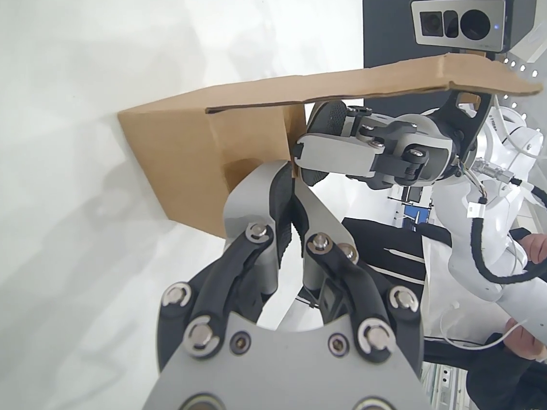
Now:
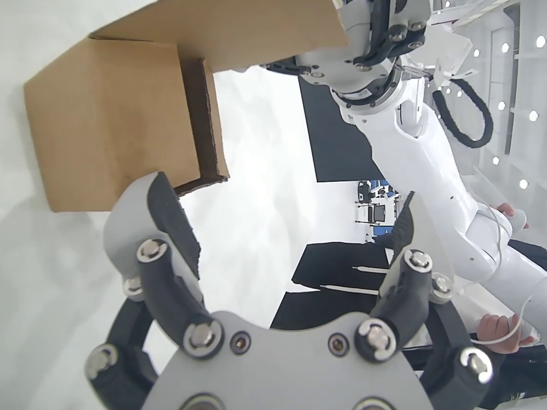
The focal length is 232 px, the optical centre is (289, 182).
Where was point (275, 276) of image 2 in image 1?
hidden
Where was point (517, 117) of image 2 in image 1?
out of view
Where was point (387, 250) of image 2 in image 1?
[423, 237]
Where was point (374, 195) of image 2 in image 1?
hidden
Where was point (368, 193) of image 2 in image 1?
hidden
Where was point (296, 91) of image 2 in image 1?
[360, 48]
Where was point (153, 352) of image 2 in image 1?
hidden
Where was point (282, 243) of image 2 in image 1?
hidden
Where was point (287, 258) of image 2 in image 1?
hidden
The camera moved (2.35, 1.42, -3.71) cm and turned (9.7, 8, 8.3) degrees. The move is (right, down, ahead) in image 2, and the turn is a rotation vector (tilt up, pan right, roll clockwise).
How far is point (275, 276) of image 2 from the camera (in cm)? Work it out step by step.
Match in image 1: hidden, so can't triangulate
Estimated depth ≈ 40.5 cm
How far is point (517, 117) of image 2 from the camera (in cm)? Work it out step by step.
Match in image 1: out of view, so can't triangulate
Estimated depth ≈ 516.2 cm
